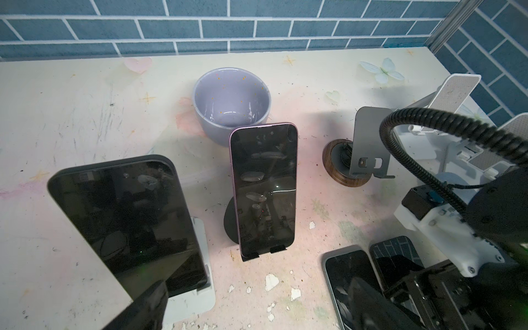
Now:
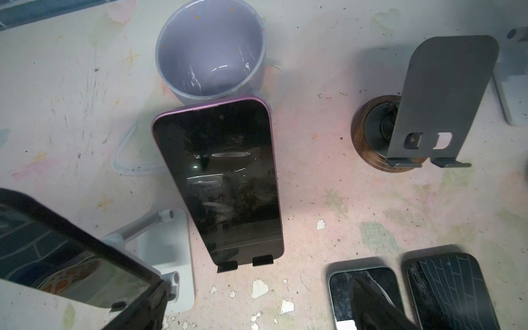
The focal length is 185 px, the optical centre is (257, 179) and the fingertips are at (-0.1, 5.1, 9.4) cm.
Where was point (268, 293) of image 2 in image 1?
[279, 284]
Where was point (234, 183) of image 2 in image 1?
[270, 180]
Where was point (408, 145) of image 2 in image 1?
[360, 165]
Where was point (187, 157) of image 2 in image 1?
[246, 157]
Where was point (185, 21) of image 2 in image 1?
[210, 79]
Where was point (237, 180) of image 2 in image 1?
[273, 177]
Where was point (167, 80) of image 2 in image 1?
[201, 113]
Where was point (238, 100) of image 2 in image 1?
[283, 123]
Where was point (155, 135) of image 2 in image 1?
[230, 141]
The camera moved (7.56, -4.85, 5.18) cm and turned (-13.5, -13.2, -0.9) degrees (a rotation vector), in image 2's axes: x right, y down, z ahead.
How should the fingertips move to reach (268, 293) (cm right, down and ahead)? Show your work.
In image 1: (279, 284)
Lens distortion: small
With the camera's turn undone = (279, 284) rotated by (13.5, 13.2, 0.9) degrees = (319, 237)
Parallax in y = 237 − 293 = -56 px
Pixels from centre = 237 − 179 = 58 px
Depth = (focal length × move down − pixels from centre × move ahead) / parallax = (185 × (-4.85) − 58 × 5.18) / (-56) = (-897.25 − 300.44) / (-56) = -1197.69 / (-56) = 21.4 cm
Right of the camera ≈ 1.4 cm
Down from the camera ≈ 12.2 cm
From the fingertips = (right, down, depth) − fingertips = (1.4, 12.2, 21.4) − (-0.1, 5.1, 9.4) = (1.5, 7.1, 12.0) cm
Between the fingers? no
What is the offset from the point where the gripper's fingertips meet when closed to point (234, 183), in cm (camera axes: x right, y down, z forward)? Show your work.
In image 1: (270, 180)
Lens distortion: small
With the camera's turn undone = (270, 180) rotated by (13.5, 13.2, 0.9) degrees = (316, 135)
Parallax in x = 316 − 234 = 82 px
Pixels from centre = 316 − 257 = 59 px
Depth = (focal length × move right − pixels from centre × move ahead) / parallax = (185 × 7.56 − 59 × 5.18) / 82 = (1398.6 − 305.62) / 82 = 1092.98 / 82 = 13.3 cm
Right of the camera = (x − centre x) × depth / focal length = (234 − 257) × 13.3 / 185 = -1.7 cm
Down from the camera = (y − centre y) × depth / focal length = (183 − 179) × 13.3 / 185 = 0.3 cm
From the fingertips = (right, down, depth) − fingertips = (-1.7, 0.3, 13.3) − (-0.1, 5.1, 9.4) = (-1.6, -4.8, 3.9) cm
Between the fingers? no
